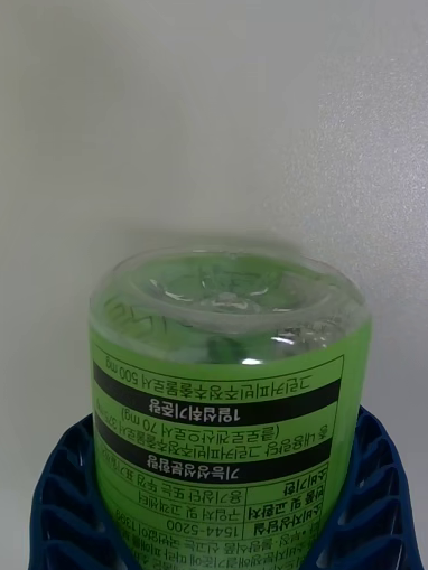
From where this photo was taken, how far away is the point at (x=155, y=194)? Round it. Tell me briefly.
Somewhere near 14 centimetres.
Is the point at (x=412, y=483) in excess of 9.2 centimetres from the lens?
yes
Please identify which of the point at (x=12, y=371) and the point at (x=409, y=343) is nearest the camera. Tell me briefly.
Going with the point at (x=409, y=343).
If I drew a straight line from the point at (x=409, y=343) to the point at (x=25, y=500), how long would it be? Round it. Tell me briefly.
Straight line: 15 centimetres.
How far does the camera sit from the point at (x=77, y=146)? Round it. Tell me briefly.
Roughly 13 centimetres from the viewpoint.
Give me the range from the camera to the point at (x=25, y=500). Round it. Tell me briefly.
Estimated at 17 centimetres.
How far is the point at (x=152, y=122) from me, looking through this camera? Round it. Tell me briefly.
Estimated at 13 centimetres.
